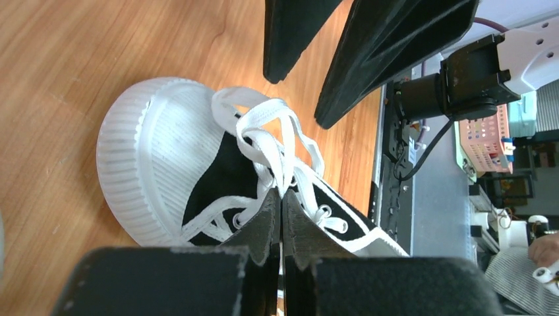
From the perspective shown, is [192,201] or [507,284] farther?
[507,284]

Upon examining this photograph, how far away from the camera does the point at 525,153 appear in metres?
3.604

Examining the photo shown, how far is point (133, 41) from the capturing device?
0.167m

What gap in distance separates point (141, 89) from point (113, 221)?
2.80 inches

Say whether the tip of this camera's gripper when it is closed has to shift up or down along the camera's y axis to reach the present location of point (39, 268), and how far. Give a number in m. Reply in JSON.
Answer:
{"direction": "down", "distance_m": 0.031}

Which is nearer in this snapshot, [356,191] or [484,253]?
[356,191]

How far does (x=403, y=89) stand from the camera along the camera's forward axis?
0.426 m

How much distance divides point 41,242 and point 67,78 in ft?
0.263

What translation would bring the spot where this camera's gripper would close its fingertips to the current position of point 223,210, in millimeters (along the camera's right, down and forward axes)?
(-31, 9, 2)

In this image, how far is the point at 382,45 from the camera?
119mm

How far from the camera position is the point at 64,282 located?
0.433ft

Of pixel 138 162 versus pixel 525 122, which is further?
pixel 525 122

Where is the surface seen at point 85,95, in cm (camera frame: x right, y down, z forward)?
(-10.3, -3.4, 14.6)

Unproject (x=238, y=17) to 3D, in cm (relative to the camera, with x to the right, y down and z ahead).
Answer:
(-3.8, -11.7, 23.0)

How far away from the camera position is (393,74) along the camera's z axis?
5.47 inches

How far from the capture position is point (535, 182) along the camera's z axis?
122.82 inches

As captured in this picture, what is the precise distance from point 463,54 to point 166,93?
374 mm

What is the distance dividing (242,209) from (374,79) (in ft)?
0.320

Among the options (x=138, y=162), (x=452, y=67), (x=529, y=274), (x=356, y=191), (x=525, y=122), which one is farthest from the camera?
(x=525, y=122)

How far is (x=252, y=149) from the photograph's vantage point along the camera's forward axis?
135 mm

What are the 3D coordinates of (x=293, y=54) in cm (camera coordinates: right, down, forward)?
(0.5, -5.9, 15.8)

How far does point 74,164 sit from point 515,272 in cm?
104.5

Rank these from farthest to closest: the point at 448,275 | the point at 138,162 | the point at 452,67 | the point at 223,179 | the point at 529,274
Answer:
1. the point at 529,274
2. the point at 452,67
3. the point at 223,179
4. the point at 138,162
5. the point at 448,275

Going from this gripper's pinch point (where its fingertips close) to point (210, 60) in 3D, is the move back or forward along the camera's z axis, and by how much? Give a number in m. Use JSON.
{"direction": "forward", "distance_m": 0.056}

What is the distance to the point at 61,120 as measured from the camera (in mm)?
138

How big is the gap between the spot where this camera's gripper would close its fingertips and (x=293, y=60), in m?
0.076

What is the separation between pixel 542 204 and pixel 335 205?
3.787 meters
